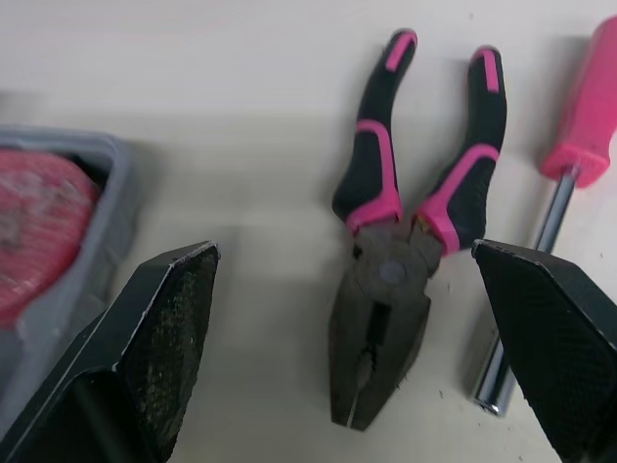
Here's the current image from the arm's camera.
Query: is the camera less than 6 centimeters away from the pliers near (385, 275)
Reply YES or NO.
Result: NO
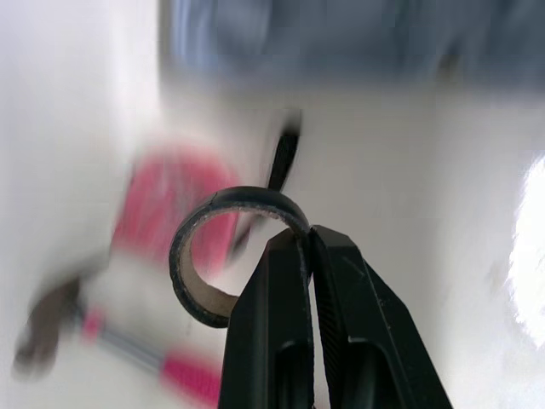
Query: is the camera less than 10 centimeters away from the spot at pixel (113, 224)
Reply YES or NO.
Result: NO
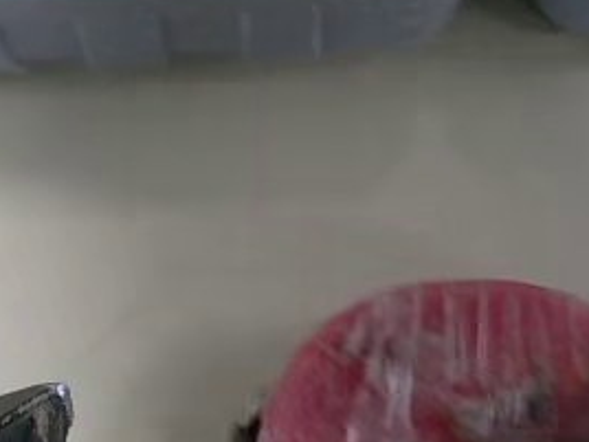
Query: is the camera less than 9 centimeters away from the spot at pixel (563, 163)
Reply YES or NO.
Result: NO
